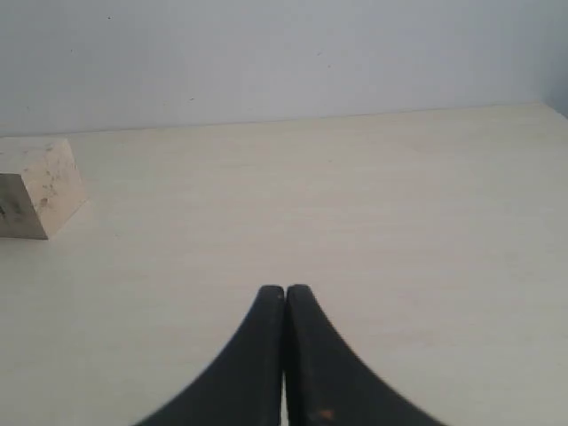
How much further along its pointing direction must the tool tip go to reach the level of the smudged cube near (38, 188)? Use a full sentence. The axial distance from the jaws to the smudged cube near (38, 188) is 31.1 cm.
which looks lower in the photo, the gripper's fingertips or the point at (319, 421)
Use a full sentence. The point at (319, 421) is lower in the photo.
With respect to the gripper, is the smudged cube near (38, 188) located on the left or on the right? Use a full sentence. Compared with the jaws, the smudged cube near (38, 188) is off to the left.
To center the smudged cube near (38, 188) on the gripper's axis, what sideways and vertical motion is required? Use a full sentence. It's 23.6 cm to the left and 7.3 cm down in the gripper's frame.
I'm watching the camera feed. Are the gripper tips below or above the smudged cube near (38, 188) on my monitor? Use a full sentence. In the image, the gripper tips are below the smudged cube near (38, 188).
